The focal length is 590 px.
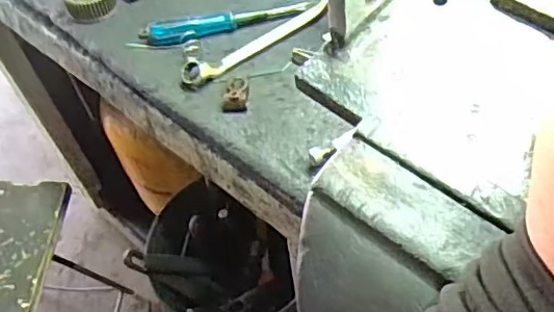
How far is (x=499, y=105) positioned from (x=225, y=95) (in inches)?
15.98

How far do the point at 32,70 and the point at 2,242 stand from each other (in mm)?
364

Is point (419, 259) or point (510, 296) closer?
point (510, 296)

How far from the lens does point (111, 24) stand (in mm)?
761

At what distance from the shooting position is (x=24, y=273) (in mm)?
944

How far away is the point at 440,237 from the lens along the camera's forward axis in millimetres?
250

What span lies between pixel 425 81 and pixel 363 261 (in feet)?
0.362

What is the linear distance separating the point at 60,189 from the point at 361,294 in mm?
840

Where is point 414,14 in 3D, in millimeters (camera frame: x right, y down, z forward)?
(79, -80, 340)

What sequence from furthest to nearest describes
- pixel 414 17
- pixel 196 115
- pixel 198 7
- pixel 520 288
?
pixel 198 7
pixel 196 115
pixel 414 17
pixel 520 288

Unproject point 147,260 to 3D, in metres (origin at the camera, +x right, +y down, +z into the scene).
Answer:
(-0.215, 0.176, 0.996)

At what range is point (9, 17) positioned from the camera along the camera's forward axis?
0.884 m

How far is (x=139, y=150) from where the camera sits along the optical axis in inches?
45.32

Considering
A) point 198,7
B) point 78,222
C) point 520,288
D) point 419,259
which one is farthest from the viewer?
point 78,222

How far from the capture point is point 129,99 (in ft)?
2.458

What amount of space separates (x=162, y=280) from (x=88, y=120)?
0.455m

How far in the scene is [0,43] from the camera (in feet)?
3.610

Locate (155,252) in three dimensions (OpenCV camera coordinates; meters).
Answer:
(-0.209, 0.169, 1.037)

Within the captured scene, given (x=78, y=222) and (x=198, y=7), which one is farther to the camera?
(x=78, y=222)

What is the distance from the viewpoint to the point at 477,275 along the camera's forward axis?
7.64 inches

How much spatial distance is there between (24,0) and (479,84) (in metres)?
0.704

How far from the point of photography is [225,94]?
668mm

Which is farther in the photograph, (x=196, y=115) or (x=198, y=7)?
(x=198, y=7)
